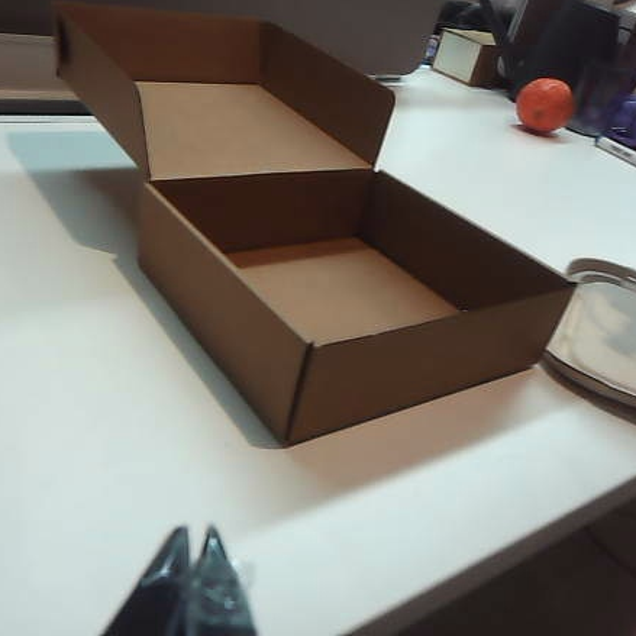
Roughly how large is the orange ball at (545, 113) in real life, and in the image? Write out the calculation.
Real span ≈ 8.1 cm
Endpoints: (545, 77), (545, 135)
Span in pixels = 135 - 77 = 58 px
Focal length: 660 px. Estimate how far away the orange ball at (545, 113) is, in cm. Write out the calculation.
Distance from the camera = focal length · real span / span in pixels = 660 · 8.1 / 58 = 92.2 cm
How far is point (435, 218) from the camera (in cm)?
47.3
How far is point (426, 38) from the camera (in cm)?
104.4
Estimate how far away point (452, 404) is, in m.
0.38
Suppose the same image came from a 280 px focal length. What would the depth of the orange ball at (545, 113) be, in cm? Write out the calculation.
Distance from the camera = focal length · real span / span in pixels = 280 · 8.1 / 58 = 39.1 cm
